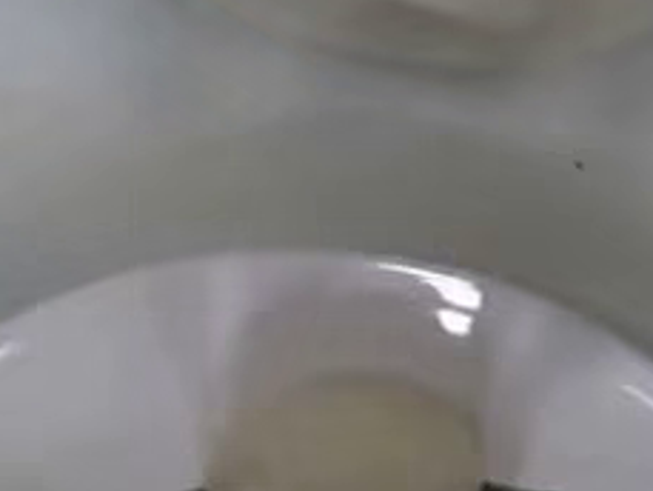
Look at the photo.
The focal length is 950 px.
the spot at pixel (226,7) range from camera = 11.4in.
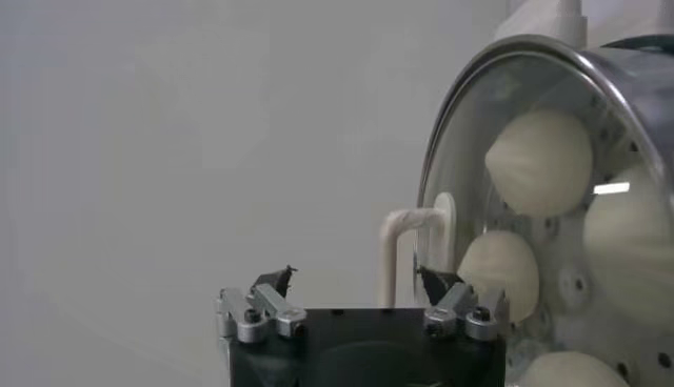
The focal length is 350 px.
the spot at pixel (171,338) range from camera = 19.5in.
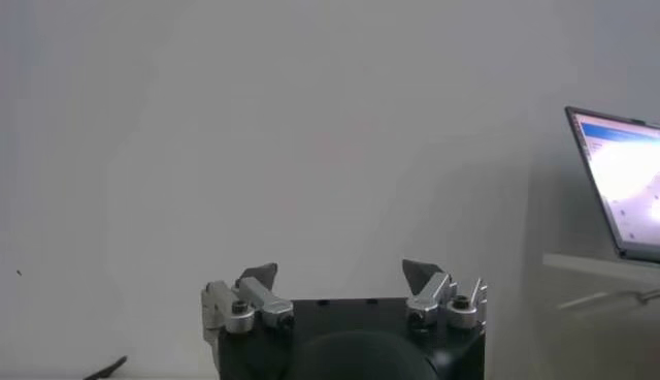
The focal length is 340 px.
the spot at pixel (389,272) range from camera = 20.4in.
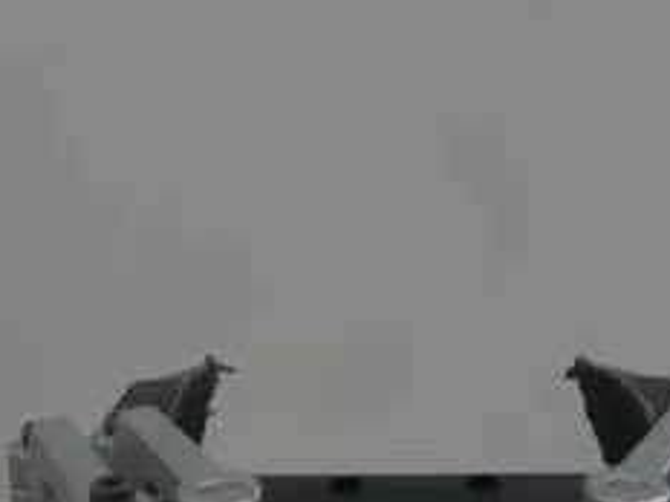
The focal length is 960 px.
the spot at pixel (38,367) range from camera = 18.2in.
